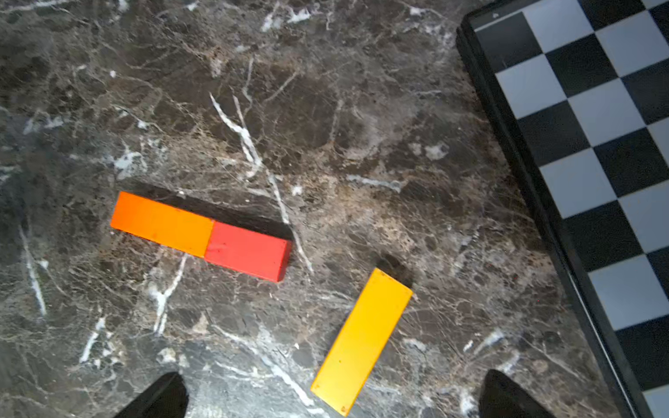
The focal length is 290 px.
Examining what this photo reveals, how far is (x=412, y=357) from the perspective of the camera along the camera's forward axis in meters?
0.21

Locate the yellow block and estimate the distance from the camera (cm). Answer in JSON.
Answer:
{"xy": [360, 340], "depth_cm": 19.8}

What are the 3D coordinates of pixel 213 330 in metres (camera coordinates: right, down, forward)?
(-0.096, 0.090, 0.226)

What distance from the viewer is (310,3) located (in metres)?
0.26

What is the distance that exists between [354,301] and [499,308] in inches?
3.91

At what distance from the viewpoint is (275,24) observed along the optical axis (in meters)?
0.26

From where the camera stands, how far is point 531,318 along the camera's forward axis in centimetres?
20.0

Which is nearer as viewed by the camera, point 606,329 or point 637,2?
point 606,329

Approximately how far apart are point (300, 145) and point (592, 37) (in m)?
0.20

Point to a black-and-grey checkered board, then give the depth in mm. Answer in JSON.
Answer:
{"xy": [637, 131], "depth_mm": 181}

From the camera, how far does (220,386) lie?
0.22m

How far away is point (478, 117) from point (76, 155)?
13.78 inches

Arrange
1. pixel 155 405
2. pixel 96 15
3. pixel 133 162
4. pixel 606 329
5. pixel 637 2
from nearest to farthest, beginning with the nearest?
pixel 155 405 → pixel 606 329 → pixel 637 2 → pixel 133 162 → pixel 96 15

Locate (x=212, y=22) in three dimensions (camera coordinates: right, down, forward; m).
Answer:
(-0.111, -0.157, 0.267)

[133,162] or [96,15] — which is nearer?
[133,162]

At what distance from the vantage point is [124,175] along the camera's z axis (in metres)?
0.26

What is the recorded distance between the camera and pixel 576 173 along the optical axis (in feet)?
0.60

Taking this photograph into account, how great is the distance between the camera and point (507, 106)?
0.20m

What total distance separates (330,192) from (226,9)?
18.6 centimetres
